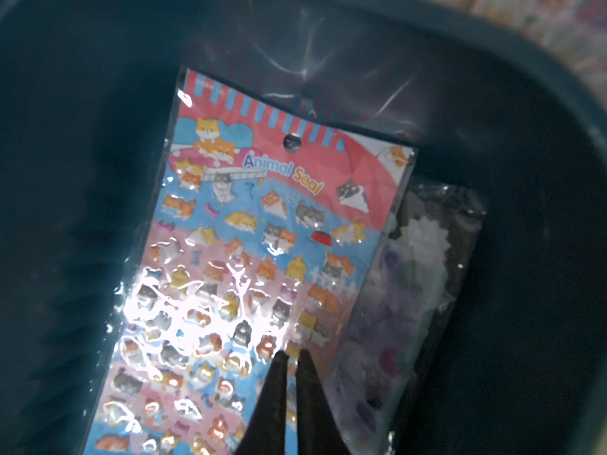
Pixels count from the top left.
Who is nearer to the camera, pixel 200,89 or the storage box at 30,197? The storage box at 30,197.
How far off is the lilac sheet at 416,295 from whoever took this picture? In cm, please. Approximately 10.8cm.
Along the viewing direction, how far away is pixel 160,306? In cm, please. Approximately 11.9cm.
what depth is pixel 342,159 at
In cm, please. Approximately 11.0cm.
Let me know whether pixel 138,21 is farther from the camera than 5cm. Yes.
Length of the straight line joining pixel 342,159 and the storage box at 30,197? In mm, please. Approximately 115mm.
